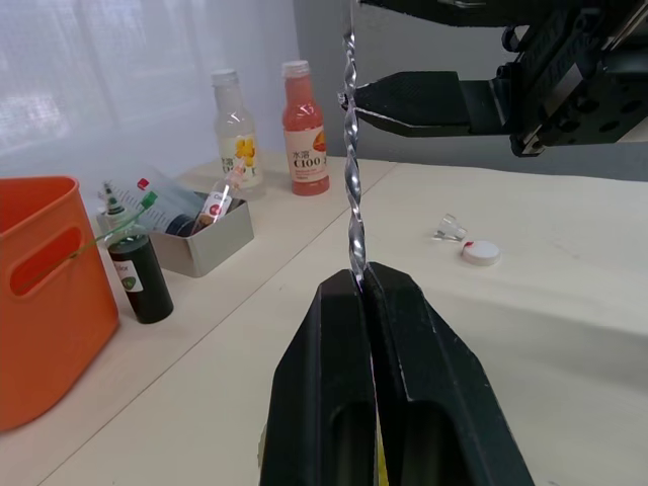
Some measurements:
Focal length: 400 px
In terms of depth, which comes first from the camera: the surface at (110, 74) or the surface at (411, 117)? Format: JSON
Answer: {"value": "surface at (411, 117)"}
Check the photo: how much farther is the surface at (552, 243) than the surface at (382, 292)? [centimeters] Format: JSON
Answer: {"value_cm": 36.4}
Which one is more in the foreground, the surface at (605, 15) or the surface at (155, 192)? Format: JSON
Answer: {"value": "surface at (605, 15)"}
